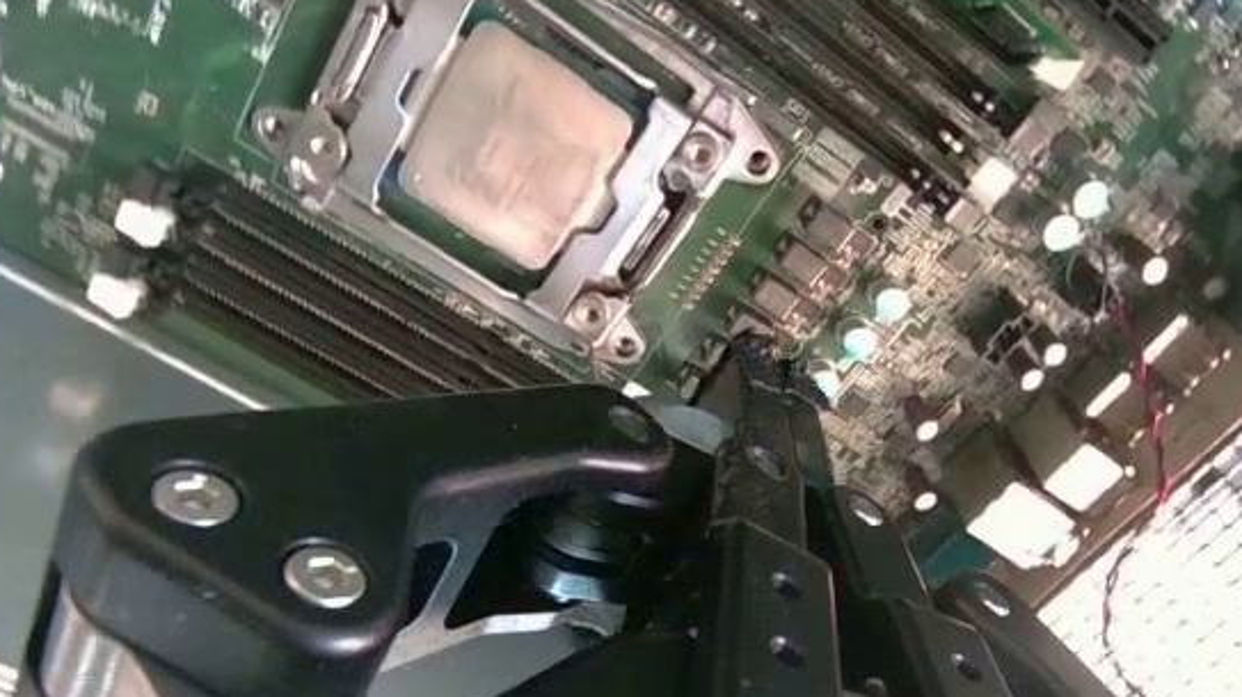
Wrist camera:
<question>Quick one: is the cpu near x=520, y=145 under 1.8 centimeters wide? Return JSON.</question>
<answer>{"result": false}</answer>
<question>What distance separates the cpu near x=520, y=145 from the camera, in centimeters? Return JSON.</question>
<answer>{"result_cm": 19.6}</answer>
